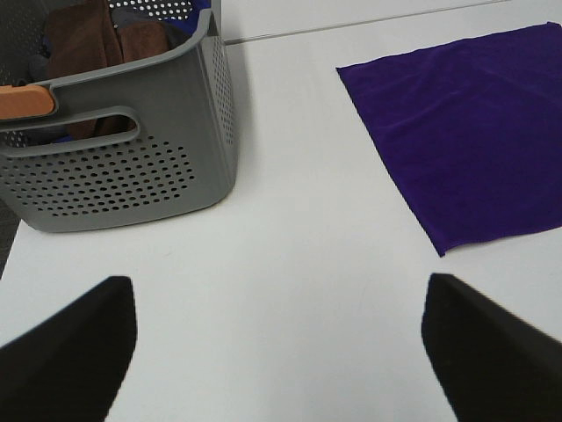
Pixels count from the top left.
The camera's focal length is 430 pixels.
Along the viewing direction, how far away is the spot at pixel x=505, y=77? 56.0 cm
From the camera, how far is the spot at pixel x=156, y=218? 45.6 cm
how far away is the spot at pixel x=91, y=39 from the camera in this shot 48.2 cm
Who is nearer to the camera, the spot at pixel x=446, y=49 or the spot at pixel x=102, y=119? the spot at pixel x=102, y=119
